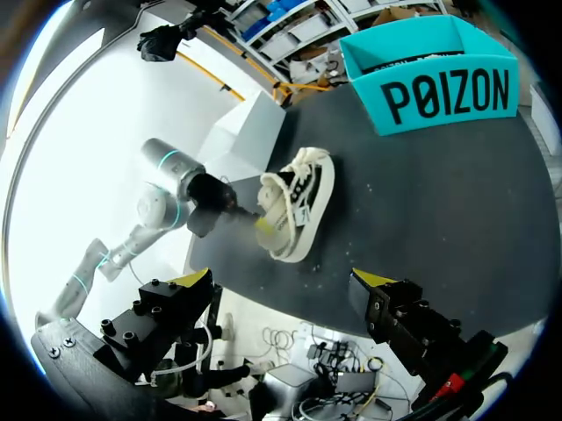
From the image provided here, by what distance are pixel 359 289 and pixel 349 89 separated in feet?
1.958

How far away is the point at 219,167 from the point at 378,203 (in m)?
0.515

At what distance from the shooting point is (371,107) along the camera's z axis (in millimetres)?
283

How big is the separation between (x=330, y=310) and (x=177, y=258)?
1343 millimetres

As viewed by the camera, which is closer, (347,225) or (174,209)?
(347,225)

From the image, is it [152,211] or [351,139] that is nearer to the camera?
[152,211]

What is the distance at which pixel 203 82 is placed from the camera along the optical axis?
5.163ft

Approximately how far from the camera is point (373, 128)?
0.365 meters

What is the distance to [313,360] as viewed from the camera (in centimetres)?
77.3

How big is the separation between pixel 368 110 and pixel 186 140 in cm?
169.2

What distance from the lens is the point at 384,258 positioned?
0.261 m

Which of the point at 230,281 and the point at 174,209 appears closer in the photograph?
the point at 174,209

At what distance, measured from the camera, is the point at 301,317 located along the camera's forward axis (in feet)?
1.025

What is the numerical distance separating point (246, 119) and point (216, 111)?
5.059ft

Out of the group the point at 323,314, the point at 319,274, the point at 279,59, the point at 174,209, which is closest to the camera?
the point at 323,314

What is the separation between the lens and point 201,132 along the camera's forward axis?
1.627 meters

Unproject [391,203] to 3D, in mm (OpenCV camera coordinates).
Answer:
(191, -9, 286)

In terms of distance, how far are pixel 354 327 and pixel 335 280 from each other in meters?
0.095

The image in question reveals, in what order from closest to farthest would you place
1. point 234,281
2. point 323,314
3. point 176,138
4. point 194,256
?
1. point 323,314
2. point 234,281
3. point 194,256
4. point 176,138

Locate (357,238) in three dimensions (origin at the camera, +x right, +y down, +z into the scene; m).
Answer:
(0.134, 0.053, 0.307)

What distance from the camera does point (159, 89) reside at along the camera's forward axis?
124.6 cm

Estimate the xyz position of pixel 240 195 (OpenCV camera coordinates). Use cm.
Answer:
(-14.6, -4.6, 63.6)

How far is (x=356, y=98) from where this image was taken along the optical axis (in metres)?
0.437
